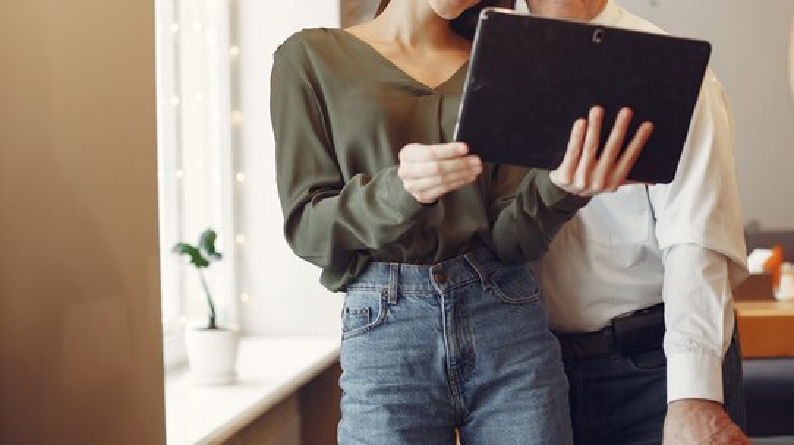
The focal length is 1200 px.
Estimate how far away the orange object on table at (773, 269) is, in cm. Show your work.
Edge pixels: (781, 245), (772, 285)
Physical span: about 12.9 cm
Span in pixels = sqrt((781 - 772)^2 + (285 - 245)^2) = 41 px
Distance = focal length * physical span / span in pixels = 1200 * 12.9 / 41 = 377.6 cm
